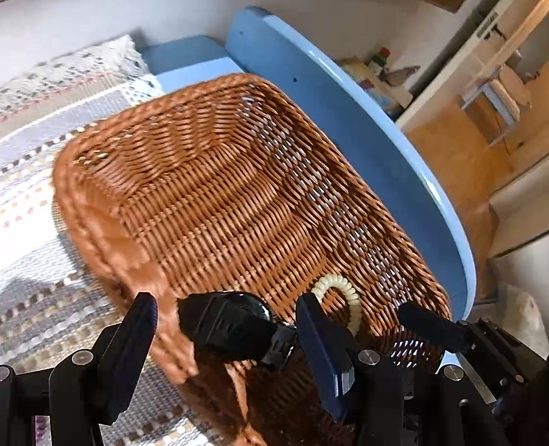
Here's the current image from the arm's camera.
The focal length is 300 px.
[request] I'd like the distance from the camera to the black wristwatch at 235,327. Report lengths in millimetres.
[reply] Somewhere near 147 millimetres.
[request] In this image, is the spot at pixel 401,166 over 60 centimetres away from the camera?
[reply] no
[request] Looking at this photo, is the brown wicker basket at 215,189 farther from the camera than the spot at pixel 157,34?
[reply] no
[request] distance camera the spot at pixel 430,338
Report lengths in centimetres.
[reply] About 18 centimetres from the camera.
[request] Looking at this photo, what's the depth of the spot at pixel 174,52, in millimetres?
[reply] It's 309 millimetres away.
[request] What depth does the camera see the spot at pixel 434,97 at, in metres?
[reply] It's roughly 1.31 metres from the lens.
